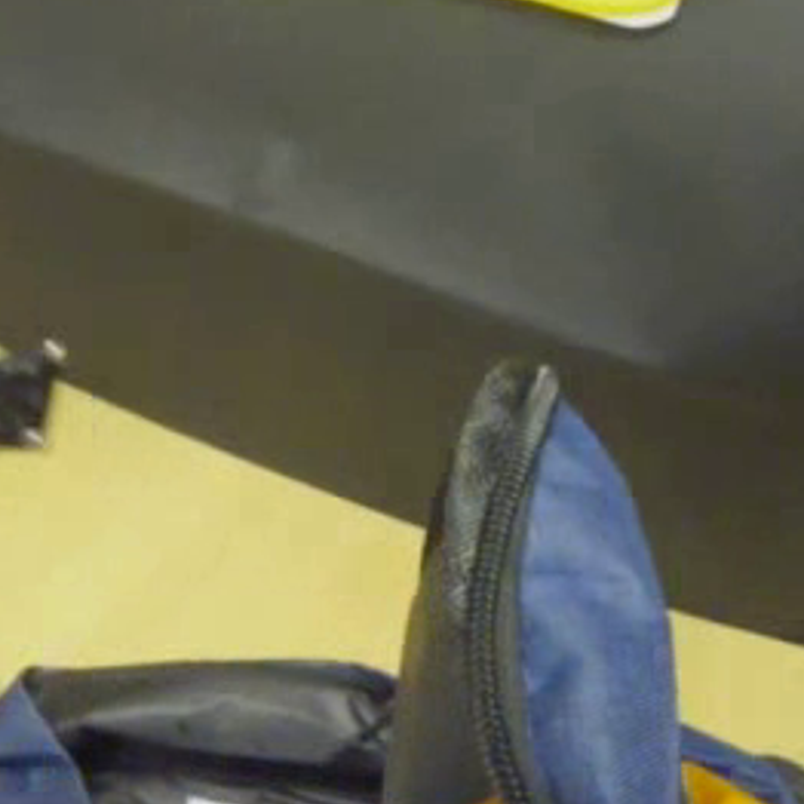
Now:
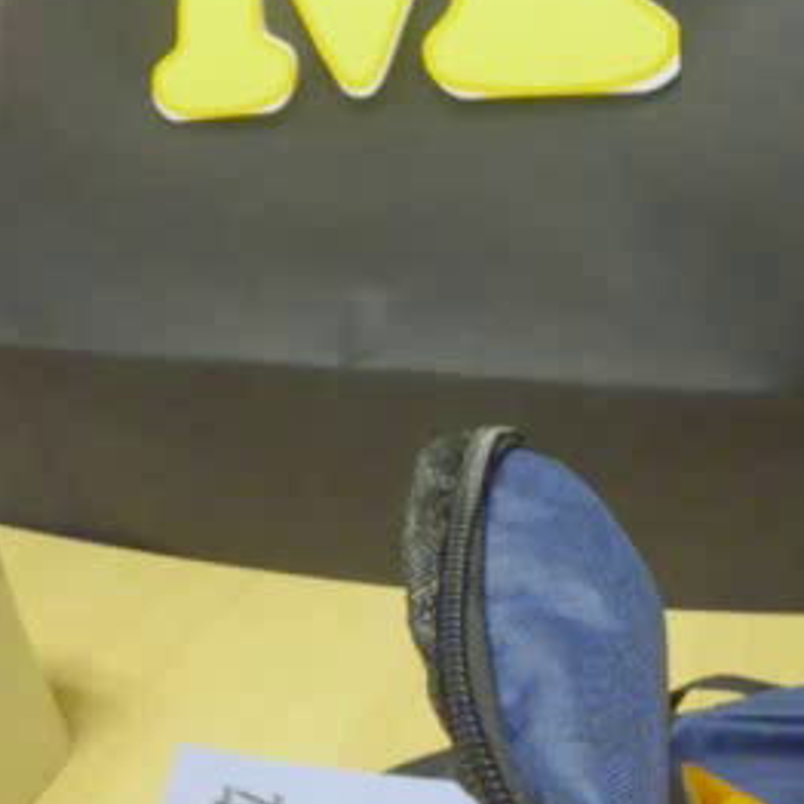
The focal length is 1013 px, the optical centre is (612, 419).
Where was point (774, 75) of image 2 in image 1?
[769, 52]
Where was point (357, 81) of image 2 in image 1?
out of view
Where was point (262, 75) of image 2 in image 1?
out of view
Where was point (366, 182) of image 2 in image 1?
[317, 34]
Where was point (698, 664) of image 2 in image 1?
hidden
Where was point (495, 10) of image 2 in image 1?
out of view
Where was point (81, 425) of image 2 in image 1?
out of view
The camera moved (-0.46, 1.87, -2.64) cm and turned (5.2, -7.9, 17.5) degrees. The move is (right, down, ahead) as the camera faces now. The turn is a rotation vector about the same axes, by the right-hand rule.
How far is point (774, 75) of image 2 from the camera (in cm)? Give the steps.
Same point in image 1: (769, 52)
Lens distortion: too large to triangulate
Depth ≈ 49.9 cm
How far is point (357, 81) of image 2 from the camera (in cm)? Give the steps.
Same point in image 1: out of view, so can't triangulate
Depth ≈ 56.3 cm
